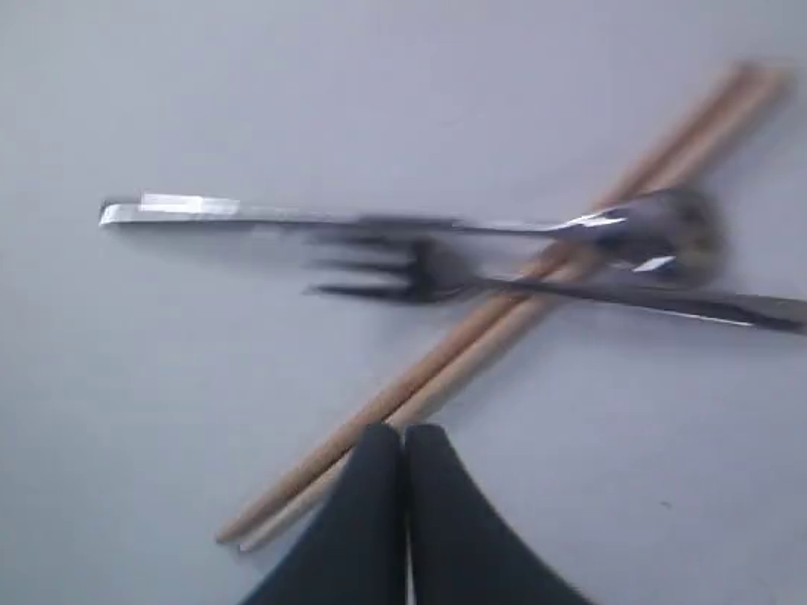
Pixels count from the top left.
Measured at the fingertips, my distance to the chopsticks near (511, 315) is 0.132 meters.
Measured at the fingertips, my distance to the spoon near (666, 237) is 0.155 meters.
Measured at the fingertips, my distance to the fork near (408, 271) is 0.133 meters.
